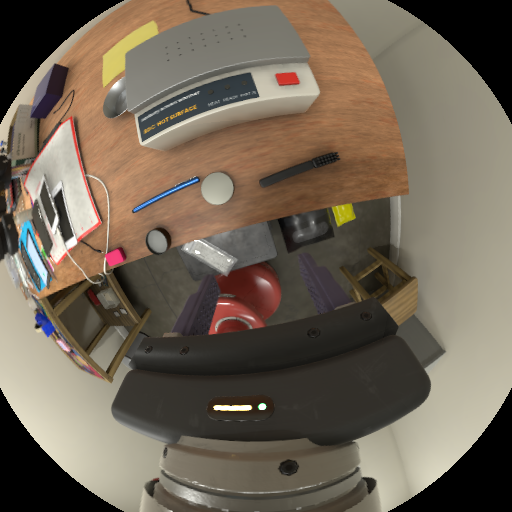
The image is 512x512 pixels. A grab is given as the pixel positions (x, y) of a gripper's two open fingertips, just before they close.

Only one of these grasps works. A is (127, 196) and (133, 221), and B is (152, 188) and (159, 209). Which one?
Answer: B

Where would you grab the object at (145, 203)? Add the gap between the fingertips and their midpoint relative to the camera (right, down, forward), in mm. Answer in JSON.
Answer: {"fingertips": [[157, 182], [164, 210]], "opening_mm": 42, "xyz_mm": [-134, -83, 209]}

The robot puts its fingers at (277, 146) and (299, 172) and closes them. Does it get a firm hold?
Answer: No

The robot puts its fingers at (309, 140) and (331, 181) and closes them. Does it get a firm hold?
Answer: Yes

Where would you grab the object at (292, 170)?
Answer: [[306, 143], [319, 184]]

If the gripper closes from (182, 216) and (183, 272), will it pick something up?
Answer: No

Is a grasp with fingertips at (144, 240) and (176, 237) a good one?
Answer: Yes

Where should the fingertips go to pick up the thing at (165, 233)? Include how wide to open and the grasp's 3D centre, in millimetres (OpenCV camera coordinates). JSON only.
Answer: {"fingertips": [[149, 223], [170, 257]], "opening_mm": 62, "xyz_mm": [-146, -24, 234]}

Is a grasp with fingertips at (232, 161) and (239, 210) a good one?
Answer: No

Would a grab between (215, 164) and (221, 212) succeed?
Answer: Yes

